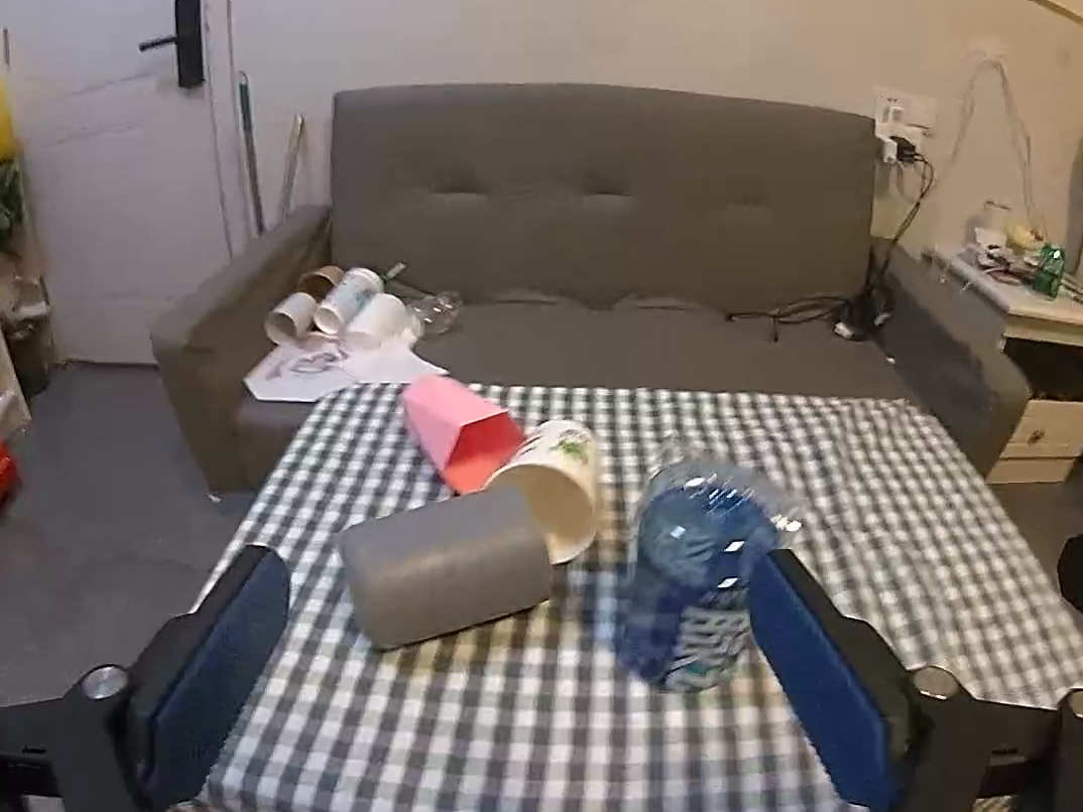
### In the image, to move the grey block at [465, 560] to the checked cloth at [503, 747], is the direction down or up?
Down

### The white paper cup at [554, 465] won't move. To reach it, does the checked cloth at [503, 747] go up or down in the image?
Up

